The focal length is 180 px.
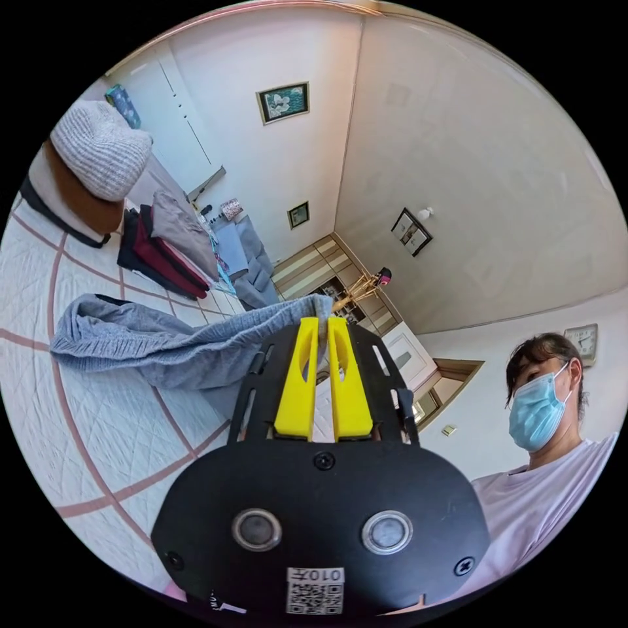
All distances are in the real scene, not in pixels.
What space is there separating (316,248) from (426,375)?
4.151m

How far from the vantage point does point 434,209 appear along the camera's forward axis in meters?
1.983

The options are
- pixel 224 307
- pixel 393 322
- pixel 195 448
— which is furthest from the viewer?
pixel 393 322

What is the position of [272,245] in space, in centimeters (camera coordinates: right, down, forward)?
(-100.0, -172.3, 393.6)

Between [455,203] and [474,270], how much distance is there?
0.982 metres

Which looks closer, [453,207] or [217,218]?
[453,207]

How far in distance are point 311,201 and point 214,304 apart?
3.483 meters

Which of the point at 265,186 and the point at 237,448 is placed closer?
the point at 237,448

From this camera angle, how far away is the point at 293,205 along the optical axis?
321.4cm

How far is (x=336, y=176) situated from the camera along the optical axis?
10.098 ft

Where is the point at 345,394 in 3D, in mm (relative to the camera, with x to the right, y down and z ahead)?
(12, 31, 73)

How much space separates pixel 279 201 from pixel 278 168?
699mm

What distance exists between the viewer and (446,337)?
10.245ft

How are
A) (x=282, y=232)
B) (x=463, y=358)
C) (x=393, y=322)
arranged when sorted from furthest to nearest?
1. (x=393, y=322)
2. (x=282, y=232)
3. (x=463, y=358)

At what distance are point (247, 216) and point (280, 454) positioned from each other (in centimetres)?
332.0

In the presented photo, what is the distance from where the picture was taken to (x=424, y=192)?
1933 mm

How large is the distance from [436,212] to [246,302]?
3.348 metres

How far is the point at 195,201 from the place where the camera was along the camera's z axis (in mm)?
1837

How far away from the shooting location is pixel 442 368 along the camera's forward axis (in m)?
2.620

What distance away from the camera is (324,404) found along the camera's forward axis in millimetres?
2679

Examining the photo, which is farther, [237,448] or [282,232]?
[282,232]

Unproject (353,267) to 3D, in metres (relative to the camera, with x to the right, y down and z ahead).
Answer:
(1.027, -1.472, 4.852)

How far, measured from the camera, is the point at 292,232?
396.0cm
